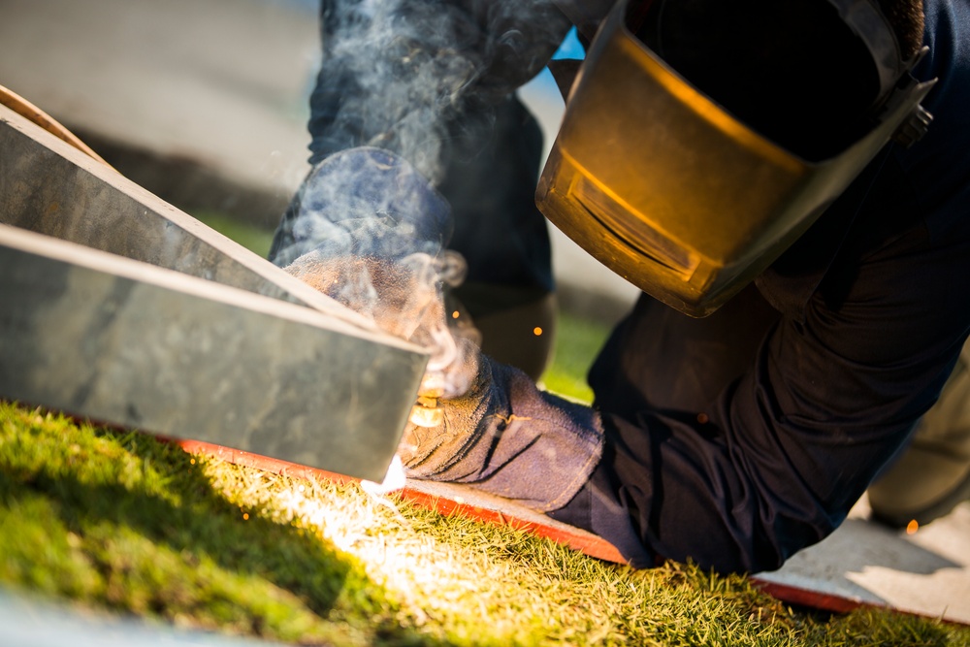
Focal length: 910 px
How broad is the leather welding glove located at (508, 439)? Something like 0.131 m.
From the camera, how far is the leather welding glove located at (508, 439)? 0.920 m or so.
